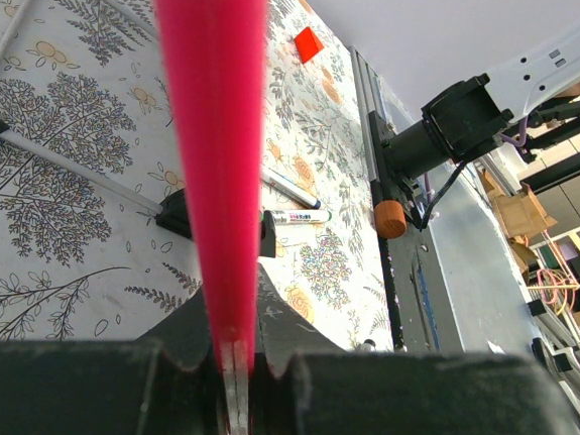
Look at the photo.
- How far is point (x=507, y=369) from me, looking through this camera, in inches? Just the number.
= 1.3
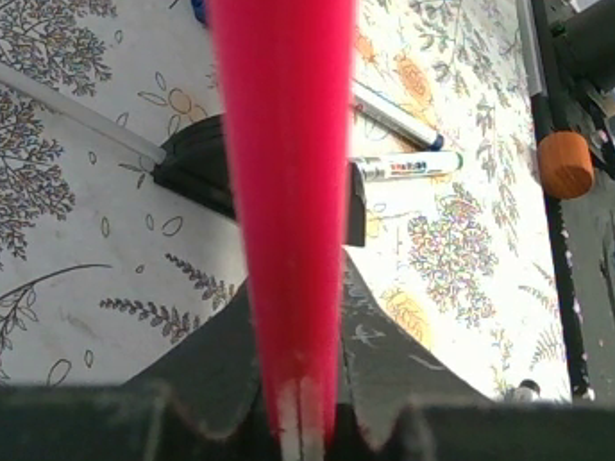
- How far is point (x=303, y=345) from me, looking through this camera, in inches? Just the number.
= 2.6
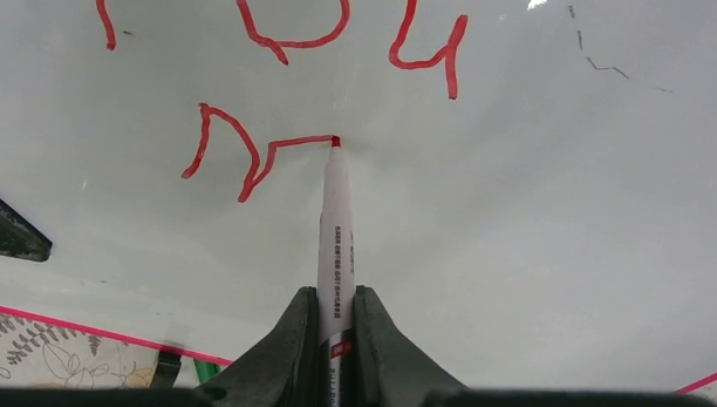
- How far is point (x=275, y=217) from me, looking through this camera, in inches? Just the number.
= 8.2
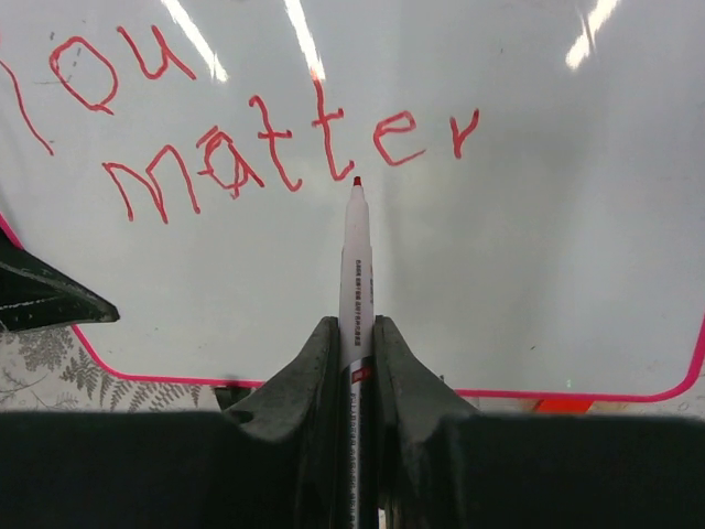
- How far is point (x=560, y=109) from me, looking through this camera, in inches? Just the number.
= 7.8
